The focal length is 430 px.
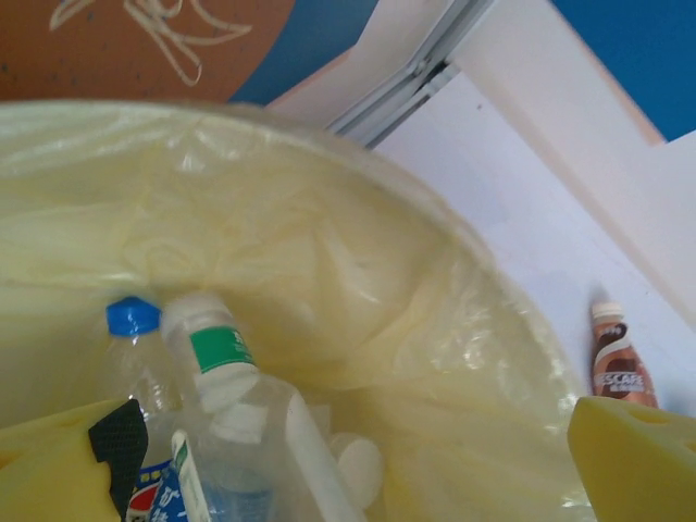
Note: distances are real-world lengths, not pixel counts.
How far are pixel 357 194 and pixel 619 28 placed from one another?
0.463 m

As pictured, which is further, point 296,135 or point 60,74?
point 60,74

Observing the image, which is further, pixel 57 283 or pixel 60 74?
pixel 57 283

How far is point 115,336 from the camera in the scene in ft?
0.796

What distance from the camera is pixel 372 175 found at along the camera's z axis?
125 mm

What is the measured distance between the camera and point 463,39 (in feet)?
1.812

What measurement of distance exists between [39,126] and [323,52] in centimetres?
24.7

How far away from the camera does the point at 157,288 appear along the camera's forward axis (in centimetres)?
22.2

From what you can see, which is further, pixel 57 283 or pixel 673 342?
pixel 673 342

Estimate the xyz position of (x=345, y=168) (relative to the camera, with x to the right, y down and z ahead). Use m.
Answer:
(-0.001, -0.027, 0.124)

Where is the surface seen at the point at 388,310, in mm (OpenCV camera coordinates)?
(17, 22, 186)

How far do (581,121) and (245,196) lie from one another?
52.0cm

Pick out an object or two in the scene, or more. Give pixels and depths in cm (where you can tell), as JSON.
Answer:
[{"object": "green band", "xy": [218, 353]}, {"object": "blue-capped bottle", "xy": [136, 327], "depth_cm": 24.1}]

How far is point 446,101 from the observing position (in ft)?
1.793

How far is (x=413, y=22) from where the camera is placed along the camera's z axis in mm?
436

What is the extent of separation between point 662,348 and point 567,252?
193mm

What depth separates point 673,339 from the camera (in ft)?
1.924

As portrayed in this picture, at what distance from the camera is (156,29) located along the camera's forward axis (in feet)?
0.521
